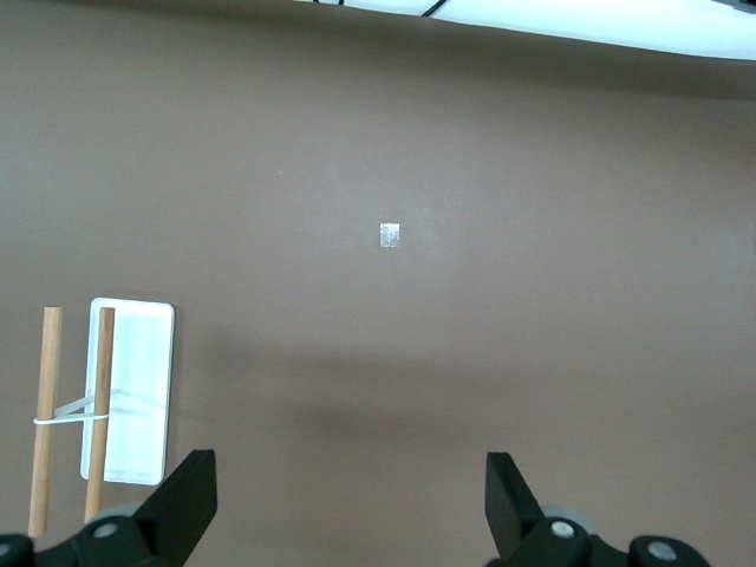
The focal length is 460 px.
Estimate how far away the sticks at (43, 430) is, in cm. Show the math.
True size ≈ 24.4 cm
Endpoints: (36, 538), (53, 307)
Size in pixels = sqrt((53 - 36)^2 + (538 - 307)^2) = 232 px
Depth = focal length * true size / size in pixels = 460 * 24.4 / 232 = 48.4 cm
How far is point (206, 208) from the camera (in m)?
0.60
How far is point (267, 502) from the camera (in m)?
0.61
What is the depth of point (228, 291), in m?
0.60
